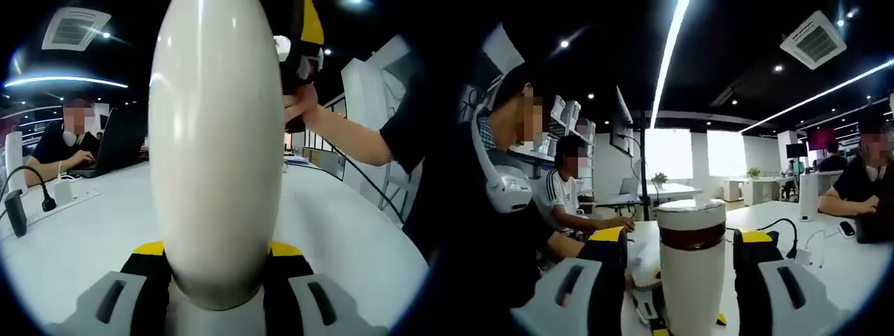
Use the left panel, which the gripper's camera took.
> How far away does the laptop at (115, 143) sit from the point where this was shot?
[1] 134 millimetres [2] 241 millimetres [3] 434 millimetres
[3] 434 millimetres
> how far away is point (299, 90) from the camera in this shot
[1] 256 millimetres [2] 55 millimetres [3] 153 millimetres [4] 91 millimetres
[3] 153 millimetres
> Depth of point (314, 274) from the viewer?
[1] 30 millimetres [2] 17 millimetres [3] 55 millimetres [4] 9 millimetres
[3] 55 millimetres
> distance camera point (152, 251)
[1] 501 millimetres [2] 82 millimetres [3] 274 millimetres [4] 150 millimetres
[2] 82 millimetres
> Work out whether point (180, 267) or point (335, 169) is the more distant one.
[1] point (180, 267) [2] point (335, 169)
[2] point (335, 169)
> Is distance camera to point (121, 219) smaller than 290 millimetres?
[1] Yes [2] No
[1] Yes
